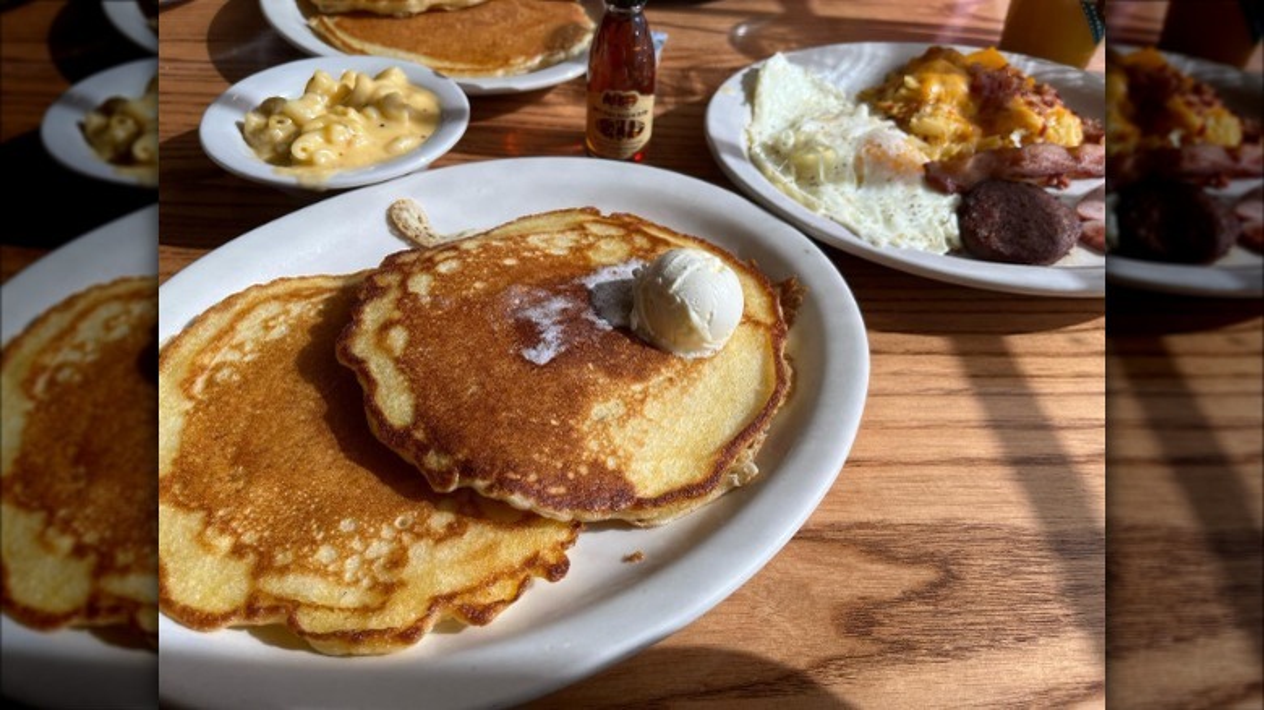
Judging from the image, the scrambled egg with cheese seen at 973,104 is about 5 in long.
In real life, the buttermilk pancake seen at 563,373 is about 7 in long.
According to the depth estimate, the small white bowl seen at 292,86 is 23 in from the camera.
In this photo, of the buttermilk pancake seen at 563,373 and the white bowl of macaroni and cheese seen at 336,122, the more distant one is the white bowl of macaroni and cheese.
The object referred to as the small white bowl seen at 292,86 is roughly 5 in long.
